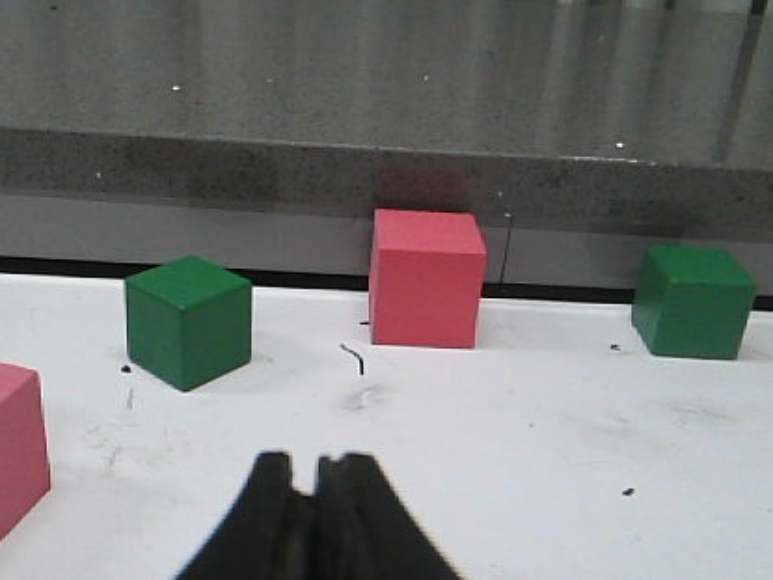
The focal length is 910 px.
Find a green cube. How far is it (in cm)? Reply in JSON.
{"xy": [189, 310], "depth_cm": 44.9}
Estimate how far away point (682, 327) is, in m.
0.518
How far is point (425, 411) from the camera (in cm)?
46.4
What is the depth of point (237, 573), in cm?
8.7
